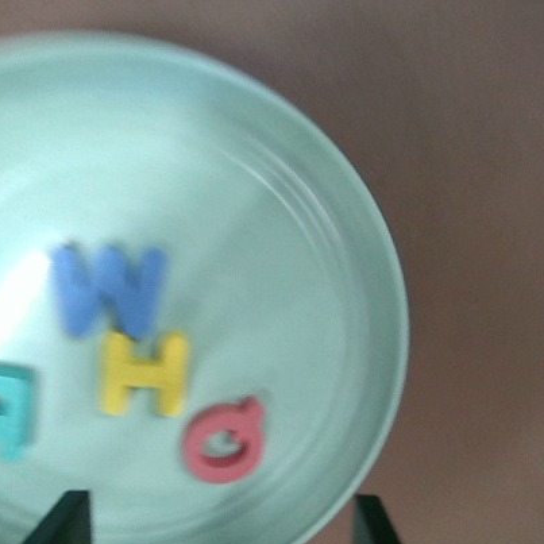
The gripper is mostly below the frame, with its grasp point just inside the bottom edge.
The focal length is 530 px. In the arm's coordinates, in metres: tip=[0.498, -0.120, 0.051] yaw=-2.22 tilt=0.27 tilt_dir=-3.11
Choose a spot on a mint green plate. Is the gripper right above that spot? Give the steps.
Mint green plate: pixel (16, 147)
Spot straight below the gripper: (209, 448)
Error right in the picture ≈ -0.057 m
Error up in the picture ≈ 0.116 m
Picture right, in the arm's axes = (cos(yaw), sin(yaw)) = (cos(-2.22), sin(-2.22)) = (-0.605, -0.797)
Picture up, in the arm's axes = (-sin(yaw), cos(yaw)) = (0.797, -0.605)
Move = error right * picture right + error up * picture up = -0.057 * (-0.605, -0.797) + 0.116 * (0.797, -0.605) = (0.127, -0.025) m
New position = tip + move = (0.498, -0.120) + (0.127, -0.025) = (0.625, -0.145) m
Length of the move = sqrt(0.127^2 + (-0.025)^2) = 0.129 m
Lined up (within 0.02 m)? 0.129 >= 0.02, so no
